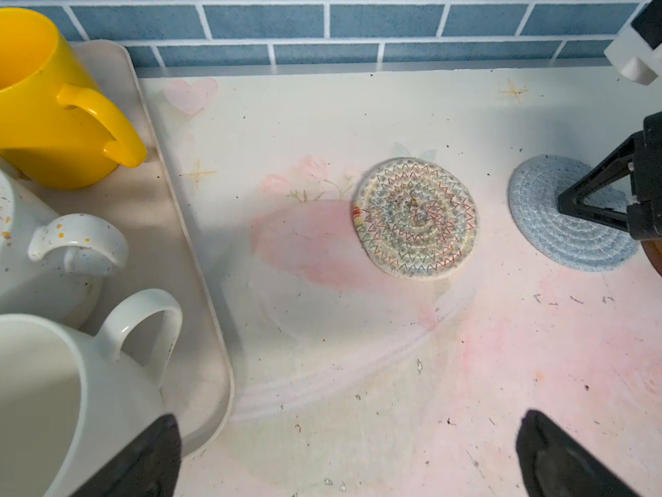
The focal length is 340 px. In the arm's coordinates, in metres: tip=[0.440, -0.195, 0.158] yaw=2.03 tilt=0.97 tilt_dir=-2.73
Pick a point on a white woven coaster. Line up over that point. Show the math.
White woven coaster: at (415, 216)
Where the gripper would land: (329, 428)
Gap right in the picture ≈ 0.068 m
Gap up in the picture ≈ 0.144 m
Picture right, in the arm's axes = (cos(yaw), sin(yaw)) = (cos(2.03), sin(2.03)) = (-0.443, 0.896)
Picture up, in the arm's axes = (-sin(yaw), cos(yaw)) = (-0.896, -0.443)
Move = gap right × picture right + gap up × picture up = 0.068 × (-0.443, 0.896) + 0.144 × (-0.896, -0.443) = (-0.159, -0.003) m
Goal = tip + move = (0.440, -0.195) + (-0.159, -0.003) = (0.281, -0.198) m
Distance to move = √((-0.159)² + (-0.003)²) = 0.159 m
Lined up to begin with (within 0.02 m)? 0.159 ≥ 0.02, so no
